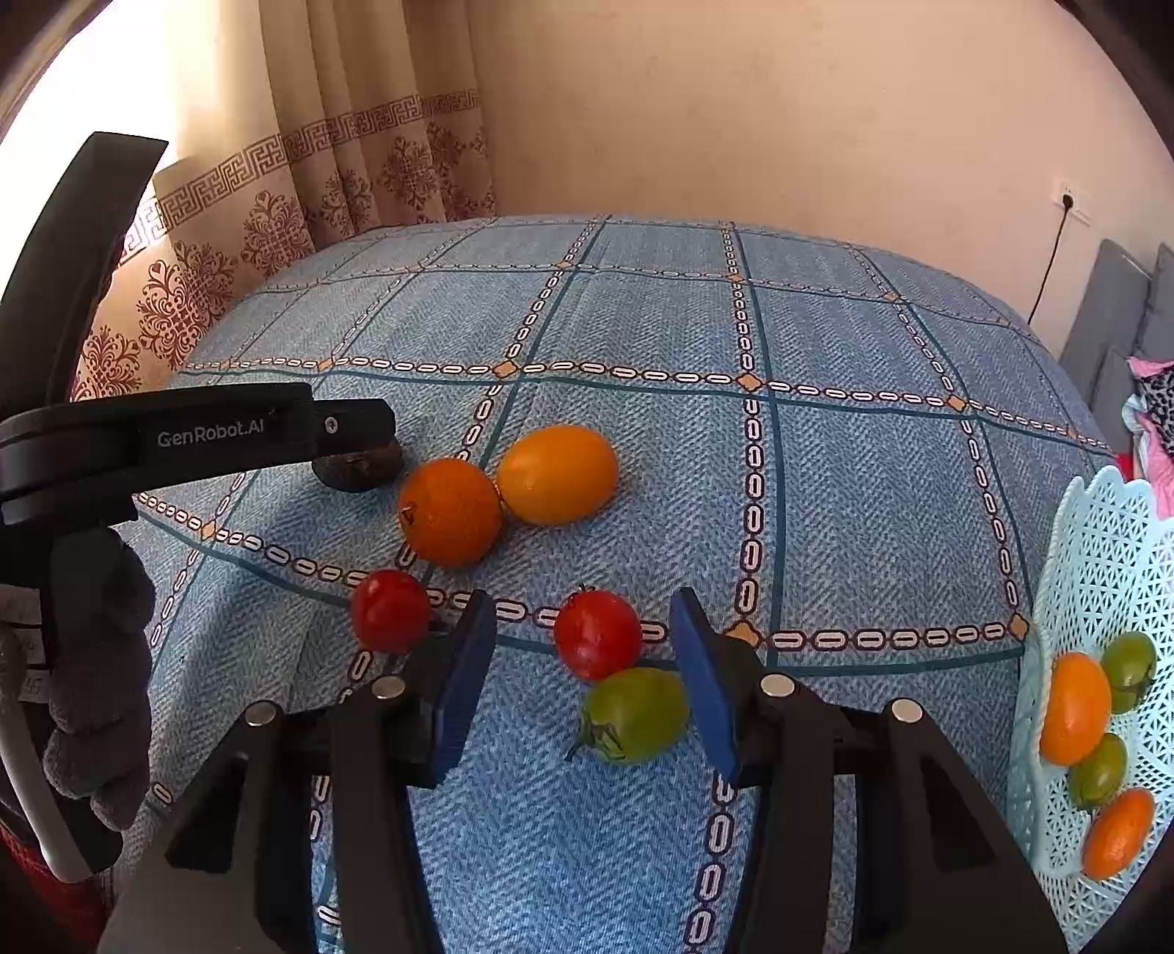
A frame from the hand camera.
Input: Could a parallel gripper set to 30 mm close around the yellow-orange fruit at <558, 474>? Answer in JSON.
Output: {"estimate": false}
Input: Estimate the distance from the camera to the green tomato at <635, 712>. Give it in millimetres. Answer in JSON.
Output: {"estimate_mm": 102}
Input: Camera distance of the red tomato at <599, 635>? Give it in millimetres. Answer in JSON.
Output: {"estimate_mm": 120}
Input: What is the distance between the camera and the patterned curtain at <353, 184>? Give it in millimetres. Answer in JSON.
Output: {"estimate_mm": 501}
